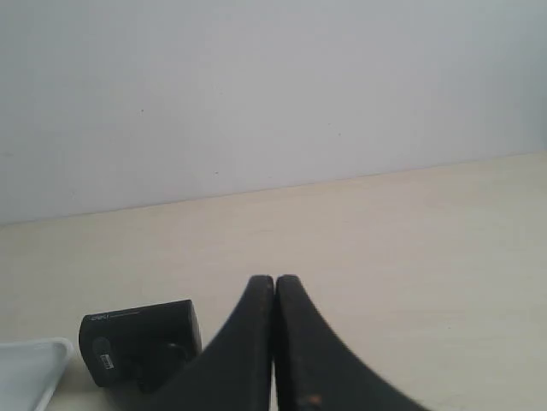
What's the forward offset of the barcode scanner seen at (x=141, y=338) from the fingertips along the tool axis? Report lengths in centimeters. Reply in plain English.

Ignoring sideways offset, the barcode scanner seen at (x=141, y=338) is ahead of the fingertips along the approach axis by 19 cm.

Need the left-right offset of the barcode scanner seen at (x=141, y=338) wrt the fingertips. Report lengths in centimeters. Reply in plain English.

The sideways correction needed to align the end effector with the barcode scanner seen at (x=141, y=338) is 11 cm left.

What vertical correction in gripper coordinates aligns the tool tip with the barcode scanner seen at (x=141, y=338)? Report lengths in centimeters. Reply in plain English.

For the arm to point straight at the barcode scanner seen at (x=141, y=338), its up/down shift in the gripper's own frame is 17 cm down.

